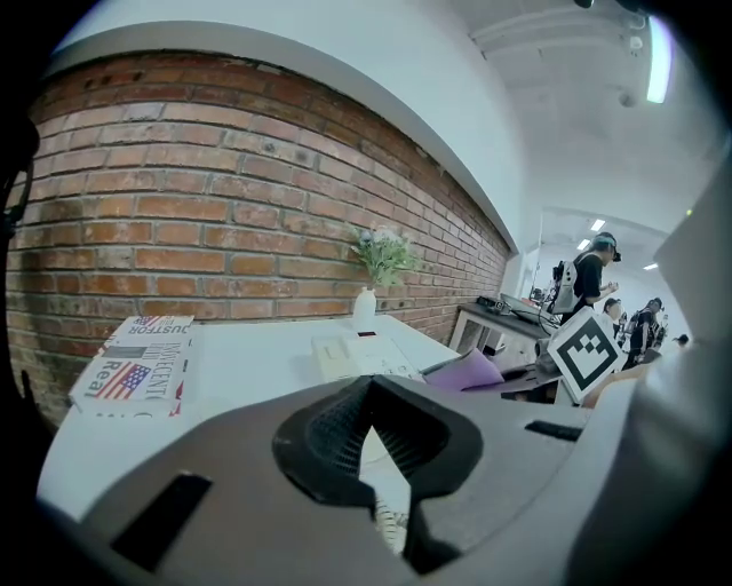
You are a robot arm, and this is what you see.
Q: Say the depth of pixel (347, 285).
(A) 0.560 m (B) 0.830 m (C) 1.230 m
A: A
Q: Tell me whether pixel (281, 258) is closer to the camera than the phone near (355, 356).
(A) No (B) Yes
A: A
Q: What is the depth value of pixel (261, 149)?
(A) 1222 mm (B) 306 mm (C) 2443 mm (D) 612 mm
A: B
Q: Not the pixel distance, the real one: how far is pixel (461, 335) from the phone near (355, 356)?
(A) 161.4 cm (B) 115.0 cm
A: B
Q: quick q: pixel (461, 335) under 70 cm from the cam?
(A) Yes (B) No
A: B
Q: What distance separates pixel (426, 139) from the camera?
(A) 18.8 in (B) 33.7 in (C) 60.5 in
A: A
